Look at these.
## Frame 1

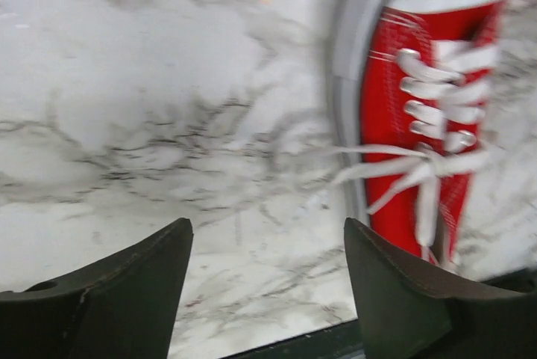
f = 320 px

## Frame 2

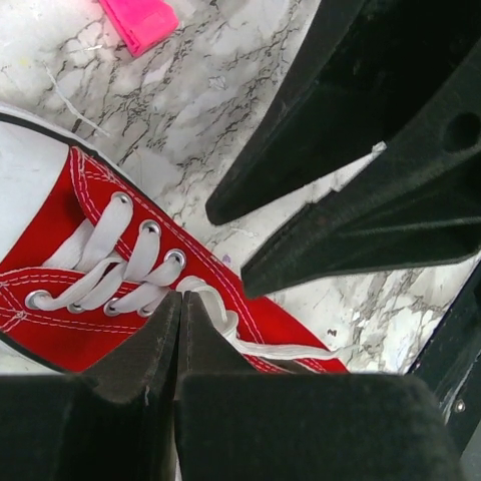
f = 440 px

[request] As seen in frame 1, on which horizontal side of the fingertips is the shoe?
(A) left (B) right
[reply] (B) right
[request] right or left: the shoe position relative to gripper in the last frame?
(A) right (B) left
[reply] (B) left
